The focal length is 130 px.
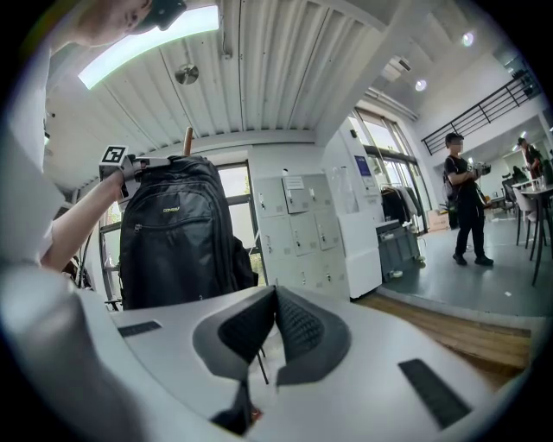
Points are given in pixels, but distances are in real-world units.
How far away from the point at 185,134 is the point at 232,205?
137.1 cm

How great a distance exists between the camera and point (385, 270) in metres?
1.425

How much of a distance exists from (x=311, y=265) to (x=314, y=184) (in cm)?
92.1

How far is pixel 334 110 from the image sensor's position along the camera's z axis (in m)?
1.411

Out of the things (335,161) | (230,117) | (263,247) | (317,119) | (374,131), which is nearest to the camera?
(263,247)

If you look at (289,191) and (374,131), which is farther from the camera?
(374,131)

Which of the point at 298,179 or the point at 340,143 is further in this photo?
the point at 340,143

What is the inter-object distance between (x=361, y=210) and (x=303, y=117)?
6.037 ft

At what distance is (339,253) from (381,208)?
5.519 ft

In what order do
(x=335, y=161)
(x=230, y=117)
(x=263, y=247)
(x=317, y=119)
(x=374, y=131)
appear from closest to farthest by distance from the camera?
1. (x=263, y=247)
2. (x=230, y=117)
3. (x=317, y=119)
4. (x=335, y=161)
5. (x=374, y=131)

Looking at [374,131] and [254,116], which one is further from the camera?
[374,131]

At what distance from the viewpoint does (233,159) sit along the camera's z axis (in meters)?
2.029

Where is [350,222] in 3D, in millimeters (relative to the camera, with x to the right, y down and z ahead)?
(856, 11, 1424)

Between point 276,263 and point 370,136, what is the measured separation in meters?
4.327

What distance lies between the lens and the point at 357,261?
135.4 cm

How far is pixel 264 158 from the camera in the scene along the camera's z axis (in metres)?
1.924

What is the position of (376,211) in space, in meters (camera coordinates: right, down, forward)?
(1.888, -0.198, 2.154)

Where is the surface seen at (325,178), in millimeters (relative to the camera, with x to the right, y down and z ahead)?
(583, -530, 1507)

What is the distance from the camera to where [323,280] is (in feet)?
4.399

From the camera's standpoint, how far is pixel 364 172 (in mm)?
2232

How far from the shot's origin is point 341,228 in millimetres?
1426

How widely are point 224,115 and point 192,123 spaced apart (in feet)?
1.535

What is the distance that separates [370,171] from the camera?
227.6 cm
